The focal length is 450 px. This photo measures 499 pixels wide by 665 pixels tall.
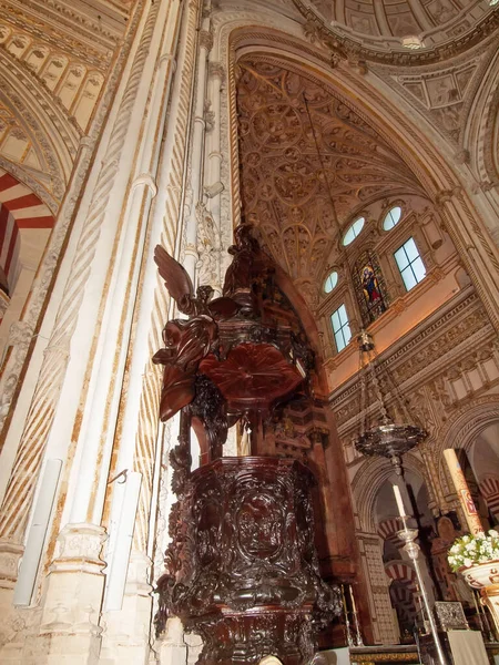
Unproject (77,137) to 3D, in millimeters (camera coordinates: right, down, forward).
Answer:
(-2460, -2777, 6426)

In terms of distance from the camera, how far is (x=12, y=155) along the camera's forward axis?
625 cm

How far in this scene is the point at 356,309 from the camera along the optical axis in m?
11.4

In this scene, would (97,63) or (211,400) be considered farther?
(97,63)

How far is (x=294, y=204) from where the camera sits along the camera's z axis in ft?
40.7

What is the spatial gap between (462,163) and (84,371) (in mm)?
9088

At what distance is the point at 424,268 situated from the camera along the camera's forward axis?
9.91 metres

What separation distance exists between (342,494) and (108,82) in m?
8.70

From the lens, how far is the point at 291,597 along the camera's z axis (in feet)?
6.54

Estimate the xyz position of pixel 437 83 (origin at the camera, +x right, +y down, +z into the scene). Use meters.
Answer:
(4.23, -5.61, 10.14)

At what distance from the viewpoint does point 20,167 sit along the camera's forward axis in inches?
240

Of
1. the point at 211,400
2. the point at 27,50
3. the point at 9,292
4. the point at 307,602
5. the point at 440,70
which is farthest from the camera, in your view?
the point at 440,70

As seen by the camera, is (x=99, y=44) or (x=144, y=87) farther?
(x=99, y=44)

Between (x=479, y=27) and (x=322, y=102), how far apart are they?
3.48m

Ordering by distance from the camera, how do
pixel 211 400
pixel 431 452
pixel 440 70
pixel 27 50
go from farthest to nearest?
pixel 440 70, pixel 431 452, pixel 27 50, pixel 211 400

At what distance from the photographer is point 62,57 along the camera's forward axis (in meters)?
7.15

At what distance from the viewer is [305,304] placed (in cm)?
1298

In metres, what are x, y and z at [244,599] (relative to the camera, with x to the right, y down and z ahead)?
(-0.02, 1.15, 1.94)

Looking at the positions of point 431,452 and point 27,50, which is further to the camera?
point 431,452

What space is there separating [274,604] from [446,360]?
24.5ft

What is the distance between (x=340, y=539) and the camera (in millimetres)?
9117

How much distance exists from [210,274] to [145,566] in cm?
249

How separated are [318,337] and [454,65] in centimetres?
704
